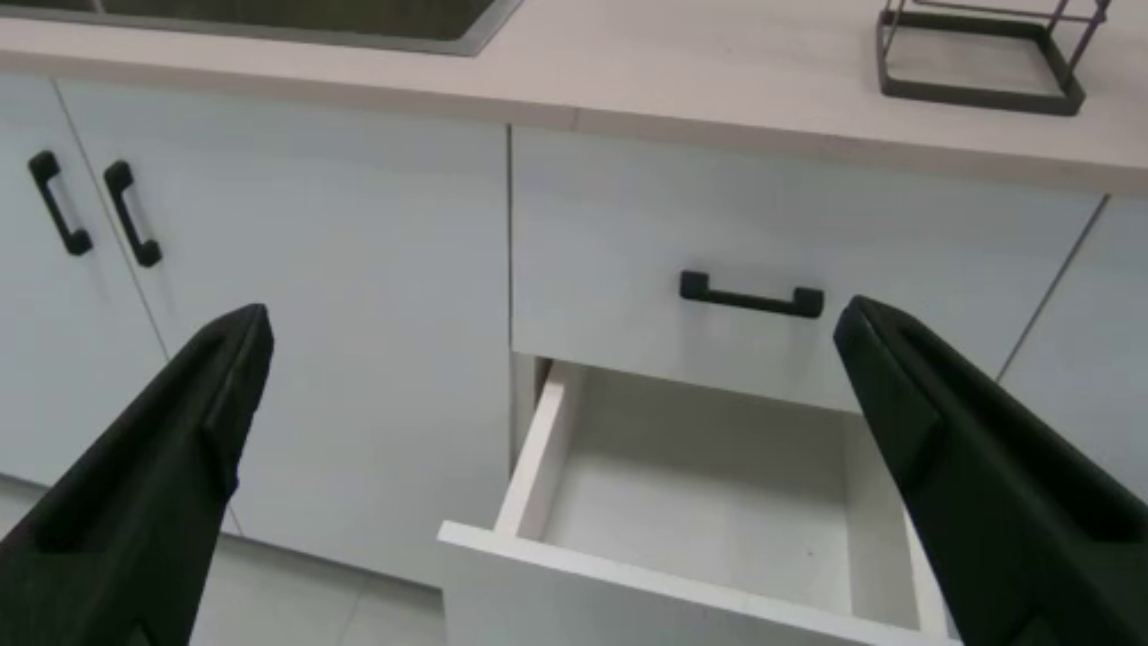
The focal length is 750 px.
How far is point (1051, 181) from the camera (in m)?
0.44
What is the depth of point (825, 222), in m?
0.51
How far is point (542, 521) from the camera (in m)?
0.69
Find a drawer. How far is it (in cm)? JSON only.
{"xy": [637, 213], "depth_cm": 53.7}
